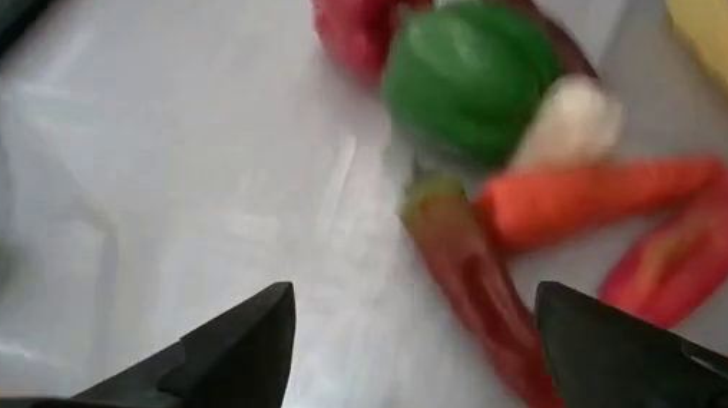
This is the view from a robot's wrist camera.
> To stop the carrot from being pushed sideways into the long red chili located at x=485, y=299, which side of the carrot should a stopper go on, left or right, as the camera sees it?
left
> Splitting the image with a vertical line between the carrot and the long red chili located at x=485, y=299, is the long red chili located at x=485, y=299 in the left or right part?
left
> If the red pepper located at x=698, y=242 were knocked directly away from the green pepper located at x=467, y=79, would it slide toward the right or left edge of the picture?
right
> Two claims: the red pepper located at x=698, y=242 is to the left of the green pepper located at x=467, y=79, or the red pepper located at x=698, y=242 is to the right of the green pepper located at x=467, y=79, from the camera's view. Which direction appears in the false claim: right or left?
left
